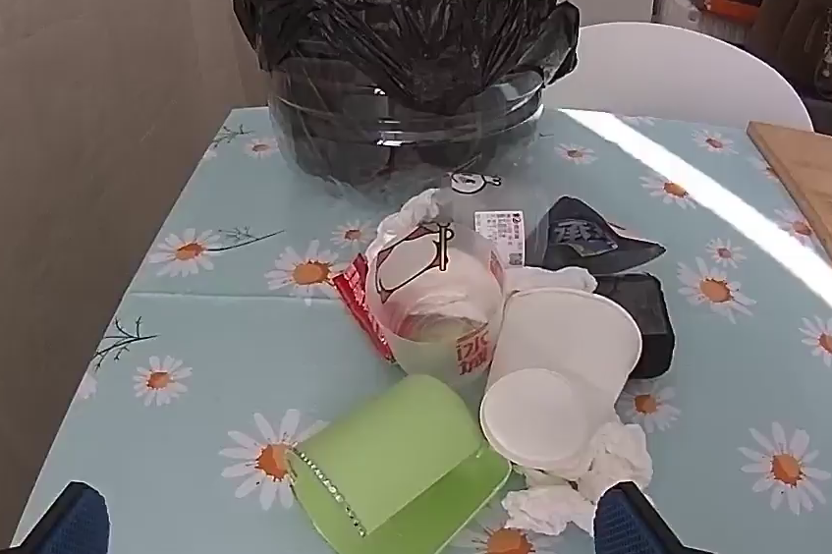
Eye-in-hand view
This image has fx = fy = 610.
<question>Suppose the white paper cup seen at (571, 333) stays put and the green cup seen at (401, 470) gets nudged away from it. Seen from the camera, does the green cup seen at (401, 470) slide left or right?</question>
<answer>left</answer>
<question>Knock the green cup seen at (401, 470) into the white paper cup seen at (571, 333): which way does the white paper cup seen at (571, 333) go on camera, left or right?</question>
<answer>right</answer>
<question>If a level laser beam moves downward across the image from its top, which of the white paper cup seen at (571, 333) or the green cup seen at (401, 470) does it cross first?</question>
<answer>the white paper cup</answer>
